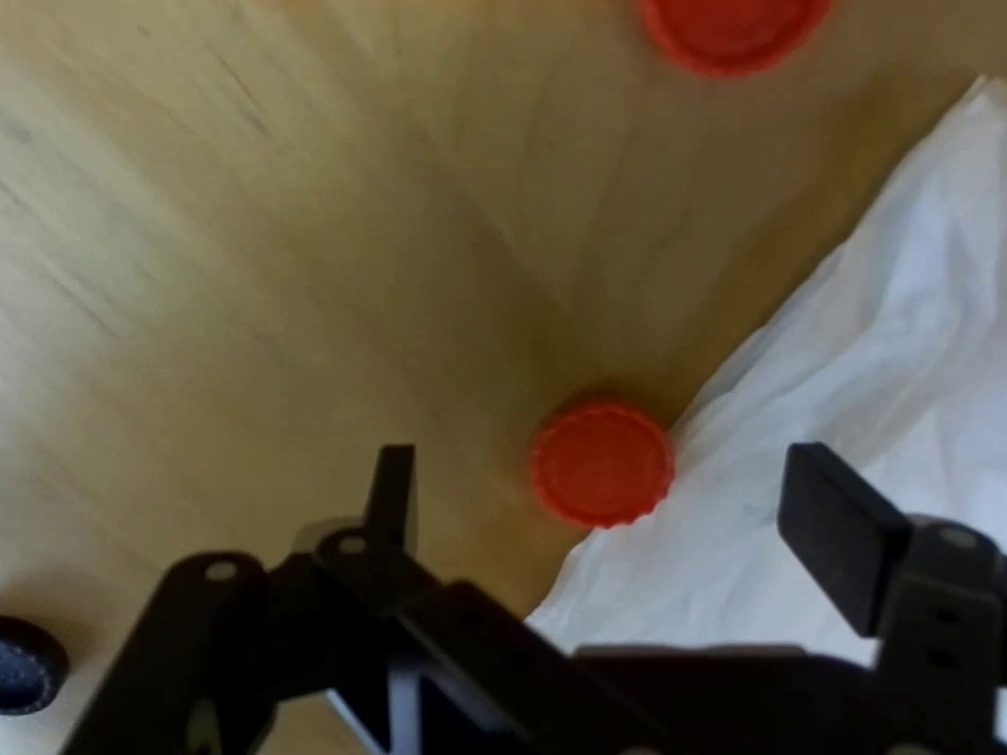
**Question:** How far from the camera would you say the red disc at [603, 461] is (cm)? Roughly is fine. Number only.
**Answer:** 17

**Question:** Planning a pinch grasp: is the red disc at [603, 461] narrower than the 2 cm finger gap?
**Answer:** no

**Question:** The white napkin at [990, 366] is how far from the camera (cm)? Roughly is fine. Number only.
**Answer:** 17

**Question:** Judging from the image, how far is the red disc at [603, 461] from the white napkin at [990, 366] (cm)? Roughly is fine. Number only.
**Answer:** 9

